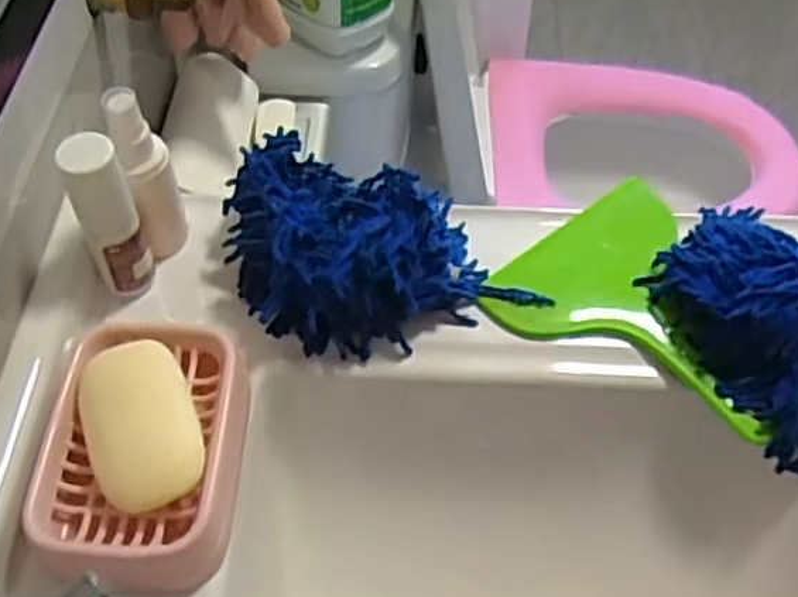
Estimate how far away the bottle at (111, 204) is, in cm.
47.4
